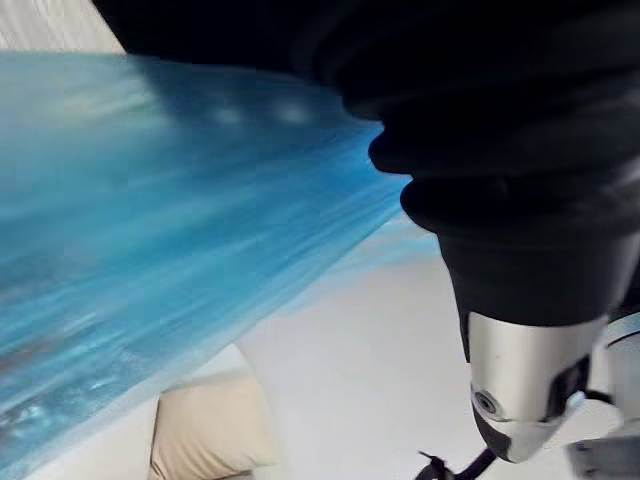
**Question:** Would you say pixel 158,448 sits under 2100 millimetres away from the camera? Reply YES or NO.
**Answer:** YES

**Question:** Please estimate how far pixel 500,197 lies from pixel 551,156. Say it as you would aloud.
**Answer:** Fifteen millimetres

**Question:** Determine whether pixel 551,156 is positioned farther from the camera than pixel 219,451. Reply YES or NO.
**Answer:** NO

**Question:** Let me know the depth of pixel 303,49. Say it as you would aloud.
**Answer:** Seventy-eight millimetres

